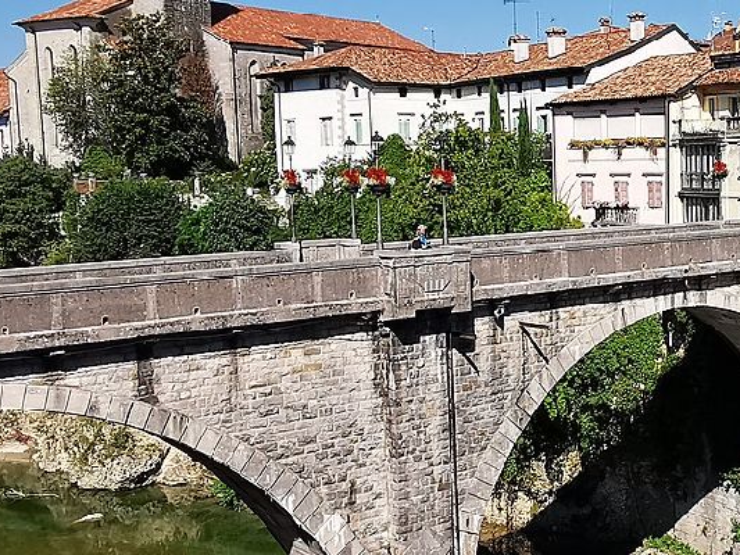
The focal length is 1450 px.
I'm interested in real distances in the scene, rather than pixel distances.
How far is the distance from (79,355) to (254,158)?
44735mm

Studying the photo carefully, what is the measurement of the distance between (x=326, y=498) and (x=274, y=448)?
109 centimetres

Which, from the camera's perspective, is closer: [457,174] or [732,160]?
[732,160]

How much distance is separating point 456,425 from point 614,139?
83.1ft

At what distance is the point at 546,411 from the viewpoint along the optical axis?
34.9m

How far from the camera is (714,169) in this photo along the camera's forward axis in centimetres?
3935

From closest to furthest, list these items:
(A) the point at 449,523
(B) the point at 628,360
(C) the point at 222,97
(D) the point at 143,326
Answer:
(D) the point at 143,326 < (A) the point at 449,523 < (B) the point at 628,360 < (C) the point at 222,97

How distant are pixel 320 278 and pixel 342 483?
9.68ft

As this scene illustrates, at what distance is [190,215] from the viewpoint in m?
55.4

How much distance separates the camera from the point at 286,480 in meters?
19.6

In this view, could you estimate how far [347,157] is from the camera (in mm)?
57473

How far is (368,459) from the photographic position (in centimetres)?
2028

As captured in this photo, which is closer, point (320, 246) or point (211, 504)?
point (320, 246)

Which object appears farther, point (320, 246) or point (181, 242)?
point (181, 242)

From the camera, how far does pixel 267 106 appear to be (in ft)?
208

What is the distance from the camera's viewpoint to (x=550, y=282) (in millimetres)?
21843

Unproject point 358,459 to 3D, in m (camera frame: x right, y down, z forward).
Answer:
(-0.11, 2.48, 20.21)

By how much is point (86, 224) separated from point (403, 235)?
1442 cm

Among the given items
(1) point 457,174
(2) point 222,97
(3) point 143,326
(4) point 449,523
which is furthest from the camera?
(2) point 222,97

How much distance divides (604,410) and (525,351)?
41.1 feet

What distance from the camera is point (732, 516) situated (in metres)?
32.8

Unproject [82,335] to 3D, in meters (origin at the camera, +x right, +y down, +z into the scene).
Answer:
(-3.12, 0.65, 17.46)

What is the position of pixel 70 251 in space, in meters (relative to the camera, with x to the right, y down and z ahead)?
(-10.73, -0.95, 57.66)
